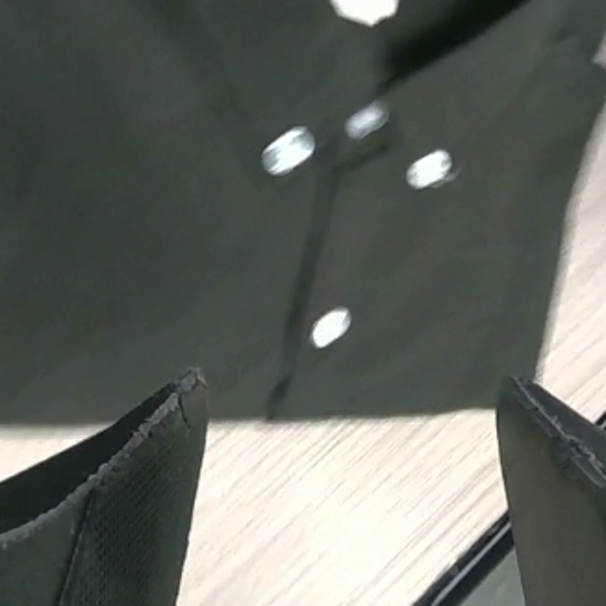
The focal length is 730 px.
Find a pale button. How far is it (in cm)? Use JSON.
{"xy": [291, 147], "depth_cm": 25.3}
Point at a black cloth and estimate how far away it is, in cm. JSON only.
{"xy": [136, 26], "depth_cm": 22.3}
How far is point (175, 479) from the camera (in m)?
0.12
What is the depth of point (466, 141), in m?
0.30
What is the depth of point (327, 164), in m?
0.26
